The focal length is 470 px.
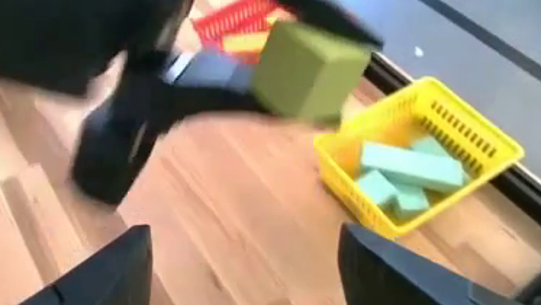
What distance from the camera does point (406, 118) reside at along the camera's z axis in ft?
1.687

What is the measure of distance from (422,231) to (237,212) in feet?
0.562

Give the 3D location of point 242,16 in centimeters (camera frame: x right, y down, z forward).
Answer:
(-3.4, -15.7, 55.3)

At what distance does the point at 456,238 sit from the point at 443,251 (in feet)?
0.066

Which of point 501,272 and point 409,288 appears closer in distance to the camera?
point 409,288

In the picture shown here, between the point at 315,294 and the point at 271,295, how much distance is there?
0.121 feet

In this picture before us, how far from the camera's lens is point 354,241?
98 mm

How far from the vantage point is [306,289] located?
408 mm

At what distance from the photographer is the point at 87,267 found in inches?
3.09

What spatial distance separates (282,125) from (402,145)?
0.126 meters

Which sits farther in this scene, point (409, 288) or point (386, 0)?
point (386, 0)

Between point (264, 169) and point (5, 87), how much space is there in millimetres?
324

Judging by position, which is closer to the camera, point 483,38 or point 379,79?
point 379,79

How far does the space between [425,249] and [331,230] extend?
8.4 centimetres

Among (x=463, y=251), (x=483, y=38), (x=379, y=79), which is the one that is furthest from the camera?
(x=483, y=38)

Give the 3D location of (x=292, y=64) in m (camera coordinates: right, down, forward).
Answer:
(0.009, -0.039, 0.214)

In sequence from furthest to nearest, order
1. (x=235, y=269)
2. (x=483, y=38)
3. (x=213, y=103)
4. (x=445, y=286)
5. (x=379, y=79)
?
1. (x=483, y=38)
2. (x=379, y=79)
3. (x=235, y=269)
4. (x=213, y=103)
5. (x=445, y=286)

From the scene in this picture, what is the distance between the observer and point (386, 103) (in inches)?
18.56

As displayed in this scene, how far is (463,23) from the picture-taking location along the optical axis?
206.9cm

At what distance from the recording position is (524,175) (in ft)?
1.564

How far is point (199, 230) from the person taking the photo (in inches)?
17.04

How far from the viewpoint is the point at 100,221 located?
42.8 centimetres

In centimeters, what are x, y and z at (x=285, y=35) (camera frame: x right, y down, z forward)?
(0.6, -5.2, 21.6)
